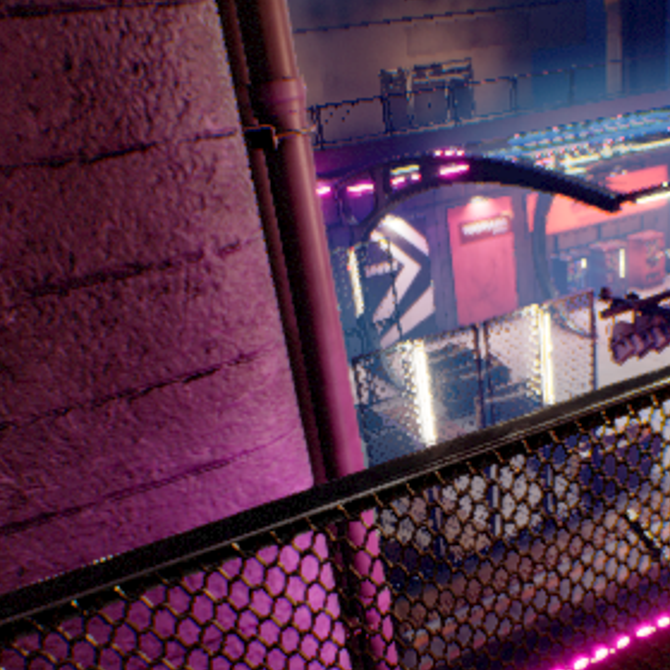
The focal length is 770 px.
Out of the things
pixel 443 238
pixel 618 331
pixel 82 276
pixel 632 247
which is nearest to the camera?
pixel 82 276

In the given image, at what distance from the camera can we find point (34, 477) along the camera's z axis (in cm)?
280

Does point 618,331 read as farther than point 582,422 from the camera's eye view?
Yes

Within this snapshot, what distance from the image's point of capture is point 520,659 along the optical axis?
12.8 m

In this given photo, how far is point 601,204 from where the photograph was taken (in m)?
13.7

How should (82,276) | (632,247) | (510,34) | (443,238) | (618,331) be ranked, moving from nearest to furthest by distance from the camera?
(82,276)
(618,331)
(443,238)
(632,247)
(510,34)

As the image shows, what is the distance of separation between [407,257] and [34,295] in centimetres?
2488

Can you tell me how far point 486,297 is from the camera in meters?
28.8

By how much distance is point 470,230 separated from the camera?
27920 millimetres

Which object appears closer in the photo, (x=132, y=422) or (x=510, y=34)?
(x=132, y=422)

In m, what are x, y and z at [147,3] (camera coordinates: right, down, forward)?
(-0.57, -1.02, 2.68)

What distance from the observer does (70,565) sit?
2913 mm

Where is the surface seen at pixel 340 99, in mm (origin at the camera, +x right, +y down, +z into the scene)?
(649, -13153, 46984)

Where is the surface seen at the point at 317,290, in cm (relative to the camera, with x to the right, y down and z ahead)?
(-6, -17, 354)

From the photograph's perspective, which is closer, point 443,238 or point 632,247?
point 443,238

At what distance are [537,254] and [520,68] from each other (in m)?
27.2

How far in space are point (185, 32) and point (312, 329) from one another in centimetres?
133

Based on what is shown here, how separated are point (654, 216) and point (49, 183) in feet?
105

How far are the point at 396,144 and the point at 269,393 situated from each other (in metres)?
24.2

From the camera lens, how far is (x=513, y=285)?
29.1 m

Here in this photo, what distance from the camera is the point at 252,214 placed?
9.97ft

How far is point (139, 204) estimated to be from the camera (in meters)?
2.77

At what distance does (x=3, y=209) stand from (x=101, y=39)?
24.2 inches
